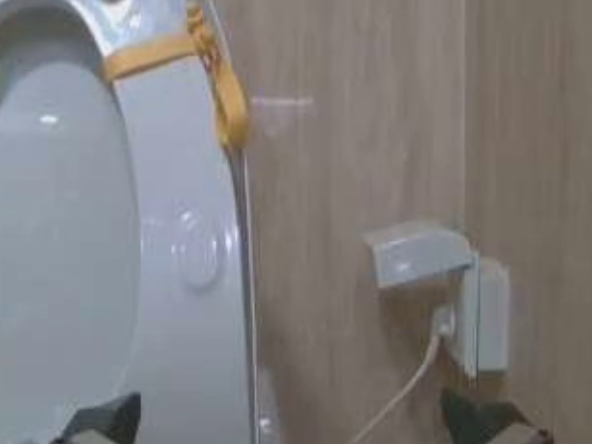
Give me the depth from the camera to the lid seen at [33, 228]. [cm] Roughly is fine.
54
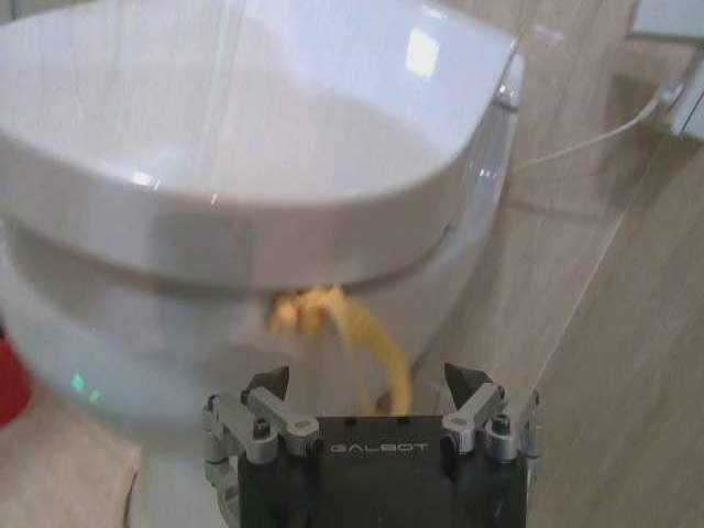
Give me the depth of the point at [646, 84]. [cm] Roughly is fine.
60
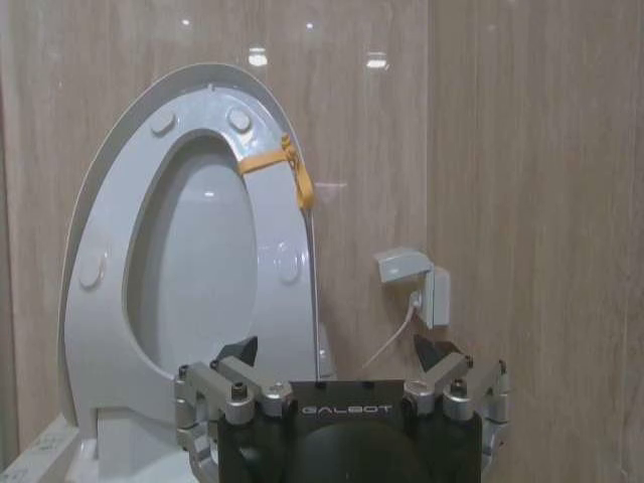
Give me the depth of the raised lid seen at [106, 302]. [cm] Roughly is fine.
46
